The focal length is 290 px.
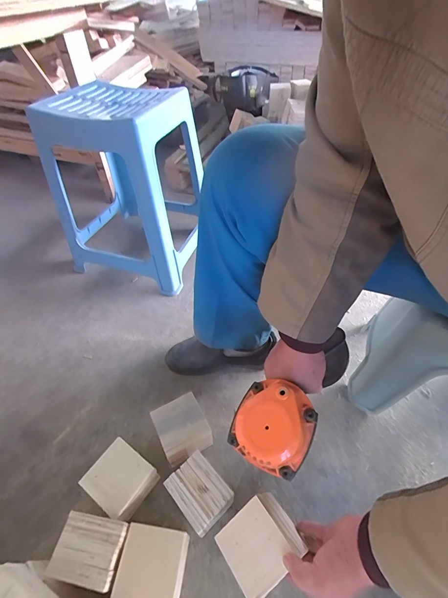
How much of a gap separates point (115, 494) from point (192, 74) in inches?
79.42

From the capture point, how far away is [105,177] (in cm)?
116.2

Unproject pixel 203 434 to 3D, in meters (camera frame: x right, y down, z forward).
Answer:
(-0.039, 0.255, 0.552)

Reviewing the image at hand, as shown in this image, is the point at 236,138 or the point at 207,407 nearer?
the point at 236,138

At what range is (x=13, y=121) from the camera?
3.735 ft

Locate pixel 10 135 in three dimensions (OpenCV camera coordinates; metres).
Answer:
(-0.829, -0.632, 1.132)

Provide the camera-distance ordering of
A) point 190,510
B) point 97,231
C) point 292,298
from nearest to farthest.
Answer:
1. point 292,298
2. point 190,510
3. point 97,231

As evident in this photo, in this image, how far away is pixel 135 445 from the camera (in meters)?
0.617

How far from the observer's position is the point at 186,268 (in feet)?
3.038

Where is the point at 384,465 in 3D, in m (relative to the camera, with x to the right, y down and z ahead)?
(0.318, 0.330, 0.580)

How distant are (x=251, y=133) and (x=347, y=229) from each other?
0.671 feet

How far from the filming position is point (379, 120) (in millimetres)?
196

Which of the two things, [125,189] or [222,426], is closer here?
[222,426]

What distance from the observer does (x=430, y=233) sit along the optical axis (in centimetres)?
22.0

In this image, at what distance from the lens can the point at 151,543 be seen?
0.455 m

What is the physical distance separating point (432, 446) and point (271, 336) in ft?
1.284

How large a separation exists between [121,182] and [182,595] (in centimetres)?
110.0

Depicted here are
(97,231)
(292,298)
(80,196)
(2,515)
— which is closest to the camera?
(292,298)

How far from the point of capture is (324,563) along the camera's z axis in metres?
0.360

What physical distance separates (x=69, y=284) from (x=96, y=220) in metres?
0.224

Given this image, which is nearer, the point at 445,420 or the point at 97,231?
the point at 445,420

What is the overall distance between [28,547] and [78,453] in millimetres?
152

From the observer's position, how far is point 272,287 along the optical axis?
1.322ft
